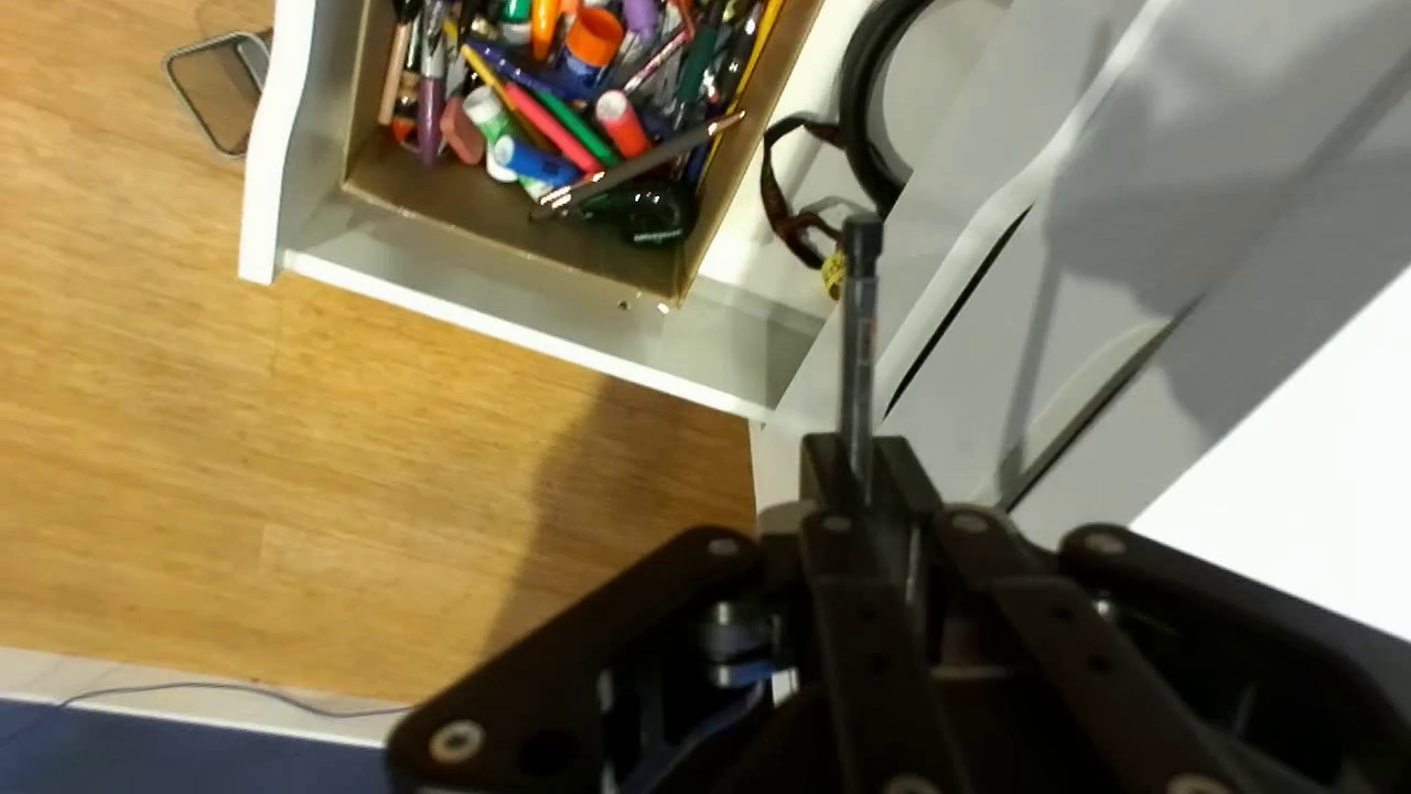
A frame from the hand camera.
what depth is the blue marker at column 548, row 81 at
Around 45 cm.
